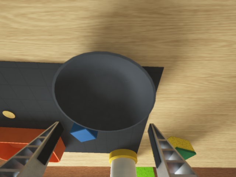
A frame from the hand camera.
**Is the gap between the fingertips and the tray near (x=24, y=138) smaller than 20 inches? Answer in JSON.**
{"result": true}

**Relative to the gripper, is the coin near (x=9, y=114) on the left? Answer in JSON.**
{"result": true}

**What's the approach distance from the fingertips to the block near (x=83, y=133), in inches? Answer in JSON.**
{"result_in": 1.4}

**how far is the block near (x=83, y=133) off the gripper centerline, left or right, in inches? Answer in JSON. Positive means right.**
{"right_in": -2.1}

**Tell me the sideways offset of the bowl near (x=103, y=91) relative to the end effector. Measure in inches. Answer in JSON. Count right as positive.**
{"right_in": -0.5}

**find the forward offset of the coin near (x=9, y=114) from the fingertips along the gripper's axis
Measure in inches. Answer in JSON.**
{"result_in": 2.8}

